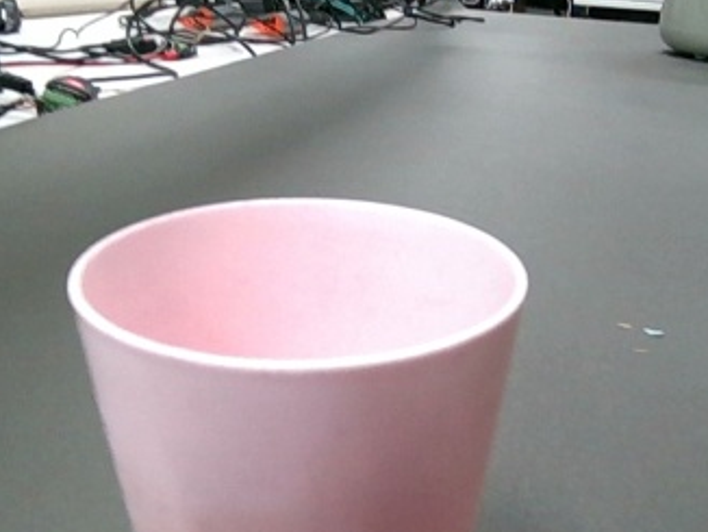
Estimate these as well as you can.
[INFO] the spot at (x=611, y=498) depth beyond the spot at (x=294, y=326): 3.5 cm
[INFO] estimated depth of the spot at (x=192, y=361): 11.3 cm
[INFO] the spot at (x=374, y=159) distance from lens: 55.3 cm
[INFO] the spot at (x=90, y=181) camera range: 49.2 cm
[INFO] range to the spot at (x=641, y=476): 22.3 cm
